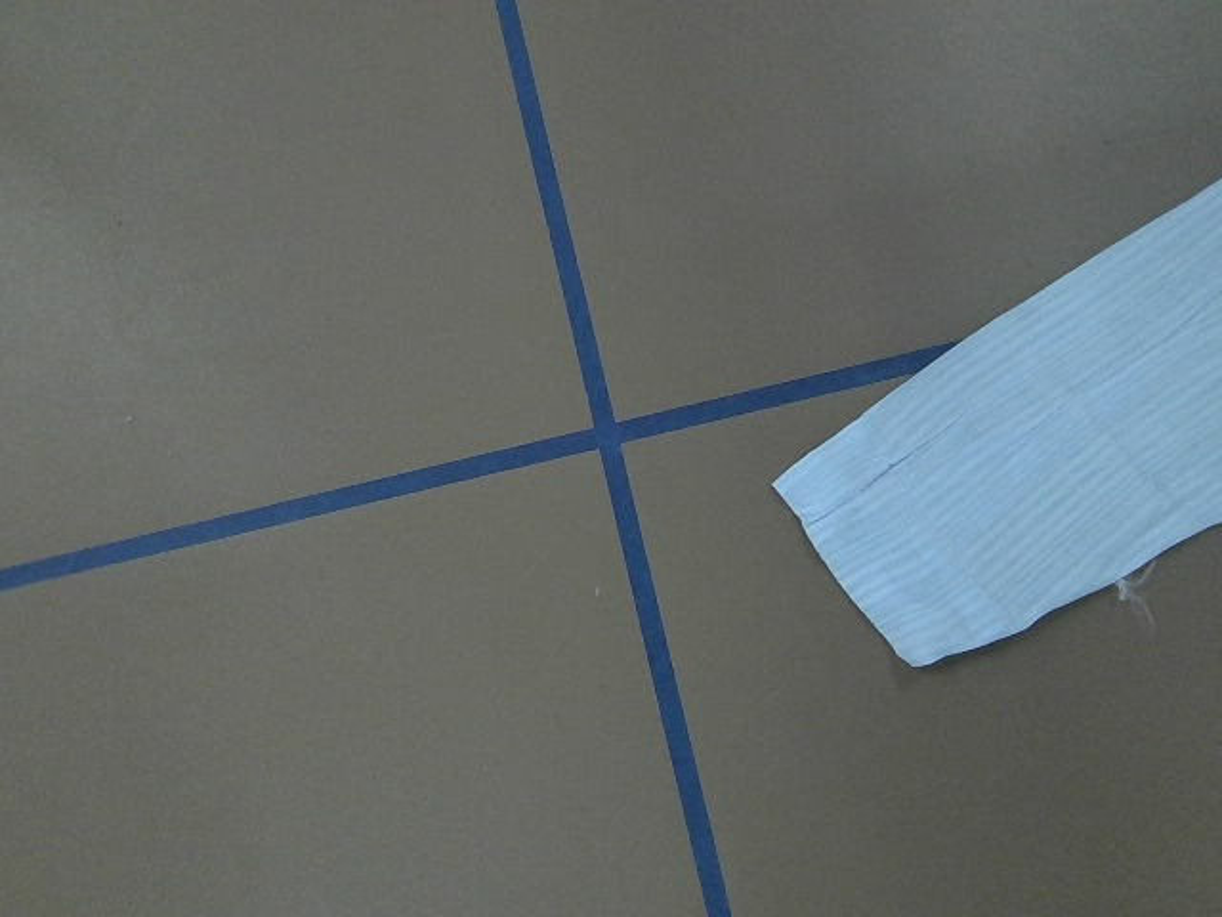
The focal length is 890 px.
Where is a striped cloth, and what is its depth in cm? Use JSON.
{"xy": [1045, 459], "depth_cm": 38.7}
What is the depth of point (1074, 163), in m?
0.408
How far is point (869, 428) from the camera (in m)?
0.394
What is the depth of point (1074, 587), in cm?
37.9
